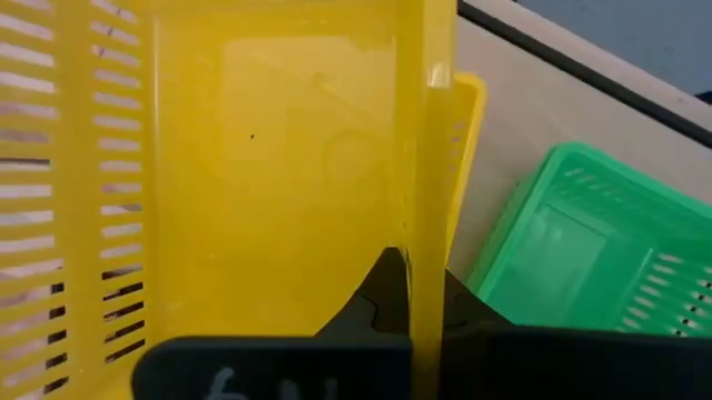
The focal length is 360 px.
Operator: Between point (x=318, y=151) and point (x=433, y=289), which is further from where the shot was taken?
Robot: Point (x=318, y=151).
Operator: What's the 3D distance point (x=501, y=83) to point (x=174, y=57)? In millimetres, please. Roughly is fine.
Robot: 179mm.
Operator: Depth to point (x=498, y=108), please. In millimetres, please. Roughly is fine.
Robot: 221mm.
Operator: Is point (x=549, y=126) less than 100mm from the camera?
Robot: Nope.
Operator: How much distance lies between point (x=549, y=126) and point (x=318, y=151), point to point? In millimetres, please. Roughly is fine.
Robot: 152mm.
